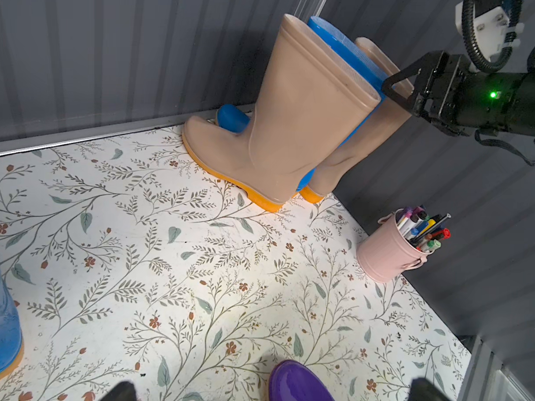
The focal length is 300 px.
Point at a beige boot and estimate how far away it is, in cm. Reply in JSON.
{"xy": [319, 99], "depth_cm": 41.4}
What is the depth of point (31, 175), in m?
0.410
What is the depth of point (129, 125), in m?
0.543
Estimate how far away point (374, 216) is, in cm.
71.9
